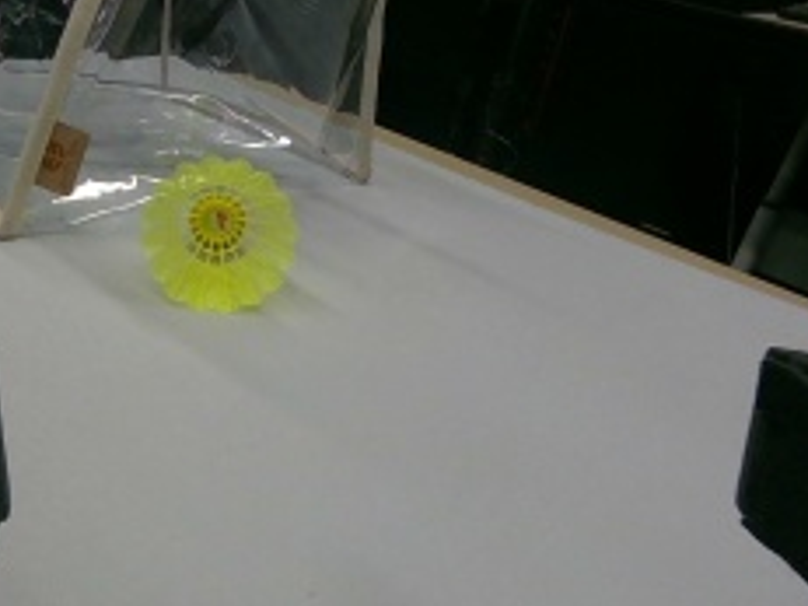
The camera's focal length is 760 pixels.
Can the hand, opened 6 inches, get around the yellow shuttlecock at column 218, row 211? yes
